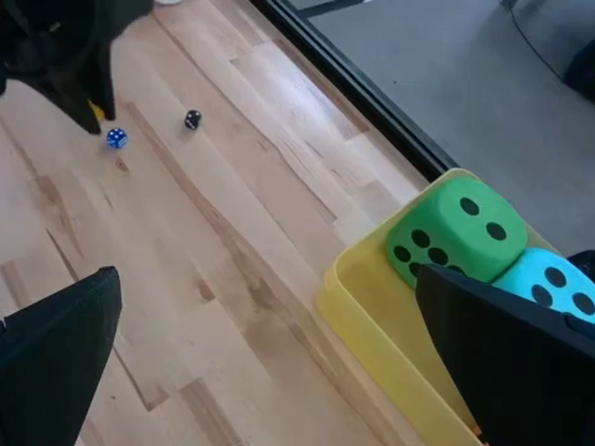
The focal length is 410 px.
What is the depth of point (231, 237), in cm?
36.1
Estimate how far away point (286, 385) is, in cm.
30.7
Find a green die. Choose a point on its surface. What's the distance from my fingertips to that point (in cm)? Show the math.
Where the fingertips would meet: pixel (281, 290), depth ≈ 10.9 cm
Green die: pixel (460, 233), depth ≈ 30.8 cm
Ahead = object depth − fingertip depth = 30.8 − 10.9 = 19.9 cm
Right of the fingertips ≈ 15.6 cm
Down from the fingertips ≈ -0.9 cm
Total distance = √(ahead² + right² + down²) = √(19.9² + 15.6² + (-0.9)²) = 25.3 cm
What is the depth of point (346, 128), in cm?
45.7
